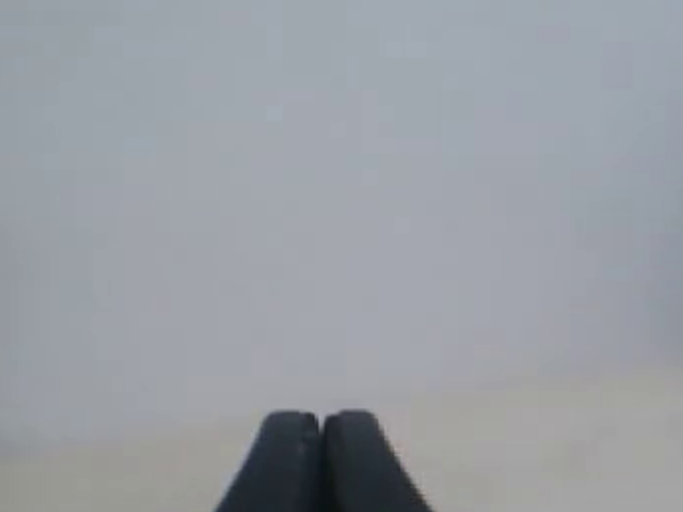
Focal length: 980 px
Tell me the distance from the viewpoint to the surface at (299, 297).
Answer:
around 71.7 cm
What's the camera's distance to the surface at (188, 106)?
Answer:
around 65.1 cm
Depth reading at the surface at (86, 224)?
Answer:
around 66.7 cm
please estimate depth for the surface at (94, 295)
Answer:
around 68.7 cm
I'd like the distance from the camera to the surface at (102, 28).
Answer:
around 62.0 cm
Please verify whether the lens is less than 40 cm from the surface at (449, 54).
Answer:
no
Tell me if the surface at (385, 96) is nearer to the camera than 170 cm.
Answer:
yes
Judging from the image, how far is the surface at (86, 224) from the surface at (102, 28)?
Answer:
around 13.4 cm
